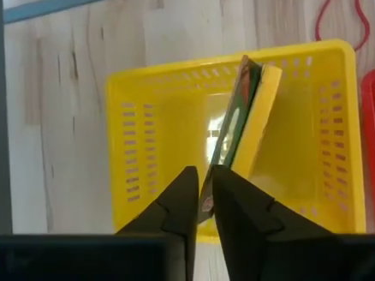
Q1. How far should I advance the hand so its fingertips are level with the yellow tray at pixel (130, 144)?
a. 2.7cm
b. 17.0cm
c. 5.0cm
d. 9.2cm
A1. d.

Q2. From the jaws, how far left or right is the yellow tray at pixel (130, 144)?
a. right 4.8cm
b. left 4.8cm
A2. b.

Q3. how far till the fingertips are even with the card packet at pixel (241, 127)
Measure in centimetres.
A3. 1.2cm

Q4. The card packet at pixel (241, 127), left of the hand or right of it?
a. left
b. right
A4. b.

